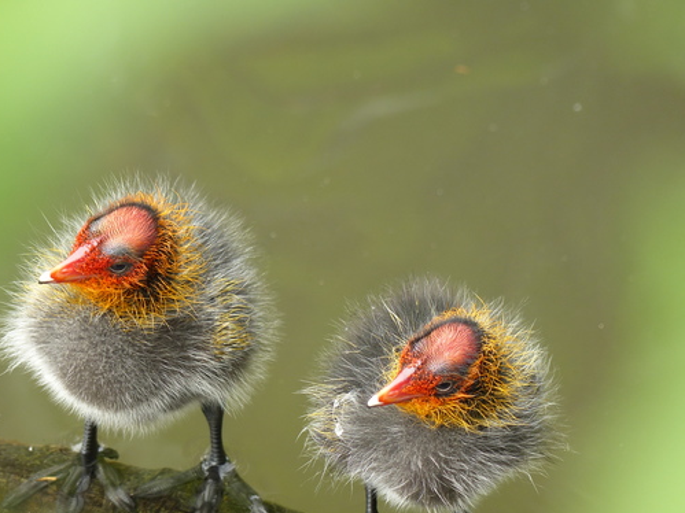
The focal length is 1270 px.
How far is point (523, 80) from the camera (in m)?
0.40
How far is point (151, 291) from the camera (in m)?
0.29
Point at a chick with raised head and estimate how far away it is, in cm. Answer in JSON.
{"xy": [143, 333], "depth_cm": 29.9}
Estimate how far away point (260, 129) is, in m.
0.40
